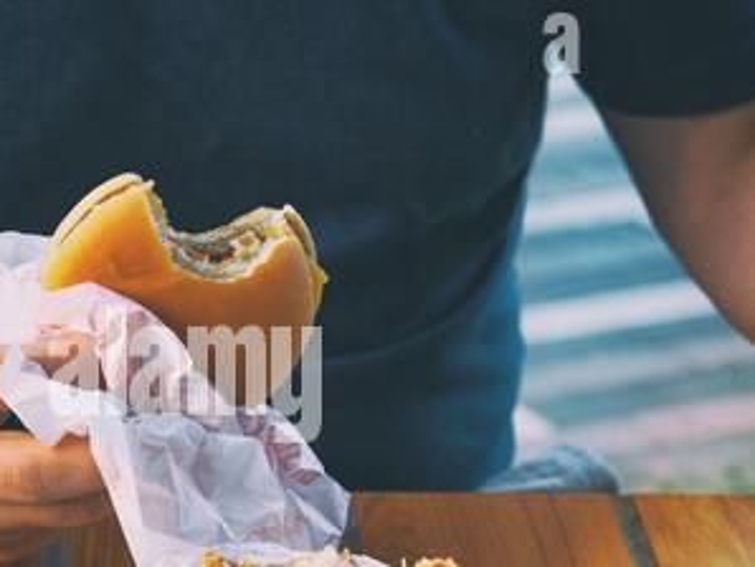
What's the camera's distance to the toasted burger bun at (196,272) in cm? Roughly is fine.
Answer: ~126 centimeters
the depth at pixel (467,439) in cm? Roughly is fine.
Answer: ~166 centimeters
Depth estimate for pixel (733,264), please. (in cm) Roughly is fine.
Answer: ~158 centimeters
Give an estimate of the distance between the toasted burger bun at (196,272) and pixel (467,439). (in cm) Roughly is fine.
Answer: ~43 centimeters
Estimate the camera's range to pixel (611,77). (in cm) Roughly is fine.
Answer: ~163 centimeters
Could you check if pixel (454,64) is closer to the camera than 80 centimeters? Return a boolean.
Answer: false
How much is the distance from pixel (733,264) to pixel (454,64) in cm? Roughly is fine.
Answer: ~17 centimeters
